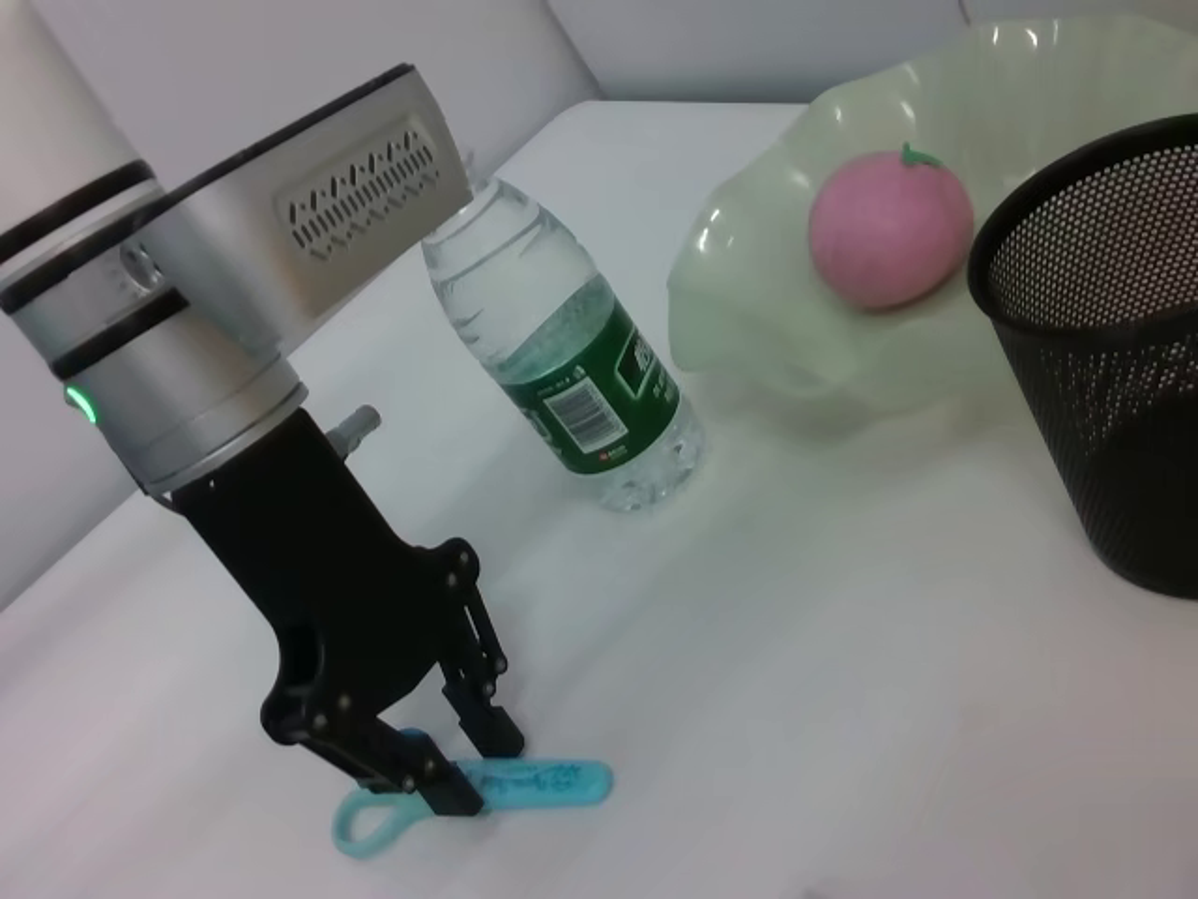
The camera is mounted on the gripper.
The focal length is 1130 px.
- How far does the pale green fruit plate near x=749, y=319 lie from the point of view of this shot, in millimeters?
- Depth: 490 millimeters.
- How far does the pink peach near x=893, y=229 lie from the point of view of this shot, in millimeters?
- Depth: 445 millimeters.
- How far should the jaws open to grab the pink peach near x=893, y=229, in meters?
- Probably around 0.065 meters.
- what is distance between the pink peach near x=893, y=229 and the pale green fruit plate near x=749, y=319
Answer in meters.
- About 0.074 meters.
